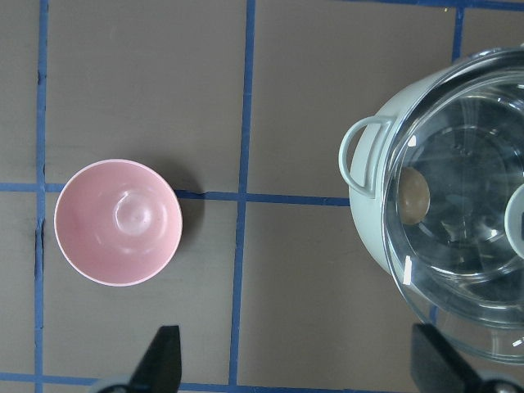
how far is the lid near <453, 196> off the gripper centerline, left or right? Right by 8 inches
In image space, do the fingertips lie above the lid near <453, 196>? No
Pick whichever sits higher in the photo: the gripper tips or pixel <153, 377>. The gripper tips
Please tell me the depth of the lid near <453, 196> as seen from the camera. Approx. 16 inches
